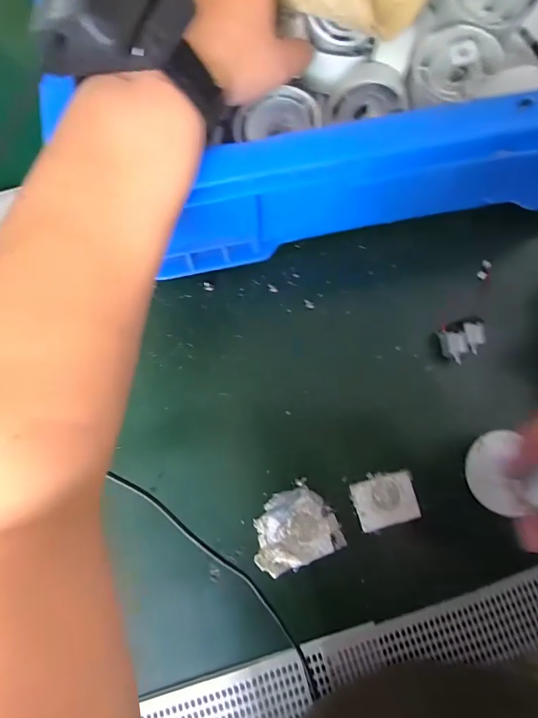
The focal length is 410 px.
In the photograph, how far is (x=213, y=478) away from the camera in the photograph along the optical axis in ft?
1.05

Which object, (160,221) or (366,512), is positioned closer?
(160,221)

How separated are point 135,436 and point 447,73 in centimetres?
33.2

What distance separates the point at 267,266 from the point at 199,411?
0.13 metres

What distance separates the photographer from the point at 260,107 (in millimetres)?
265

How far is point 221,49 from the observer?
7.37 inches

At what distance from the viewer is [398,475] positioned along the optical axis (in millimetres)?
319

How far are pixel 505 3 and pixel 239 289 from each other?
0.27 m

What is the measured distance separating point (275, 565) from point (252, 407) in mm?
118

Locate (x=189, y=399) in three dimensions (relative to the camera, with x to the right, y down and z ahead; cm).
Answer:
(-6.3, 3.2, 32.7)

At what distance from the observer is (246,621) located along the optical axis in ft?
1.00

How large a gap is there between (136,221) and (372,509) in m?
0.26

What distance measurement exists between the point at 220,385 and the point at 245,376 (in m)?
0.02

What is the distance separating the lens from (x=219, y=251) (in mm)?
311

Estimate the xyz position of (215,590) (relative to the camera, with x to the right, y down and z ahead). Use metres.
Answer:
(-0.040, 0.175, 0.312)

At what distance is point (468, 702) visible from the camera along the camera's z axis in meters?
0.24

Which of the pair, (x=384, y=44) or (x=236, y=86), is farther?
(x=384, y=44)

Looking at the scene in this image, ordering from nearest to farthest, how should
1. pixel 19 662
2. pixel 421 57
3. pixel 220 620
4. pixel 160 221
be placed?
pixel 19 662 < pixel 160 221 < pixel 421 57 < pixel 220 620

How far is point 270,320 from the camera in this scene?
0.33 m

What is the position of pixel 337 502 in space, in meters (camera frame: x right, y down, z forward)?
(0.052, 0.110, 0.316)

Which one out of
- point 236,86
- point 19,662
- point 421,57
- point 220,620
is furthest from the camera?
point 220,620

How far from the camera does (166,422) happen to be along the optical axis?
0.32 m

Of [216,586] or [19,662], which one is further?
[216,586]
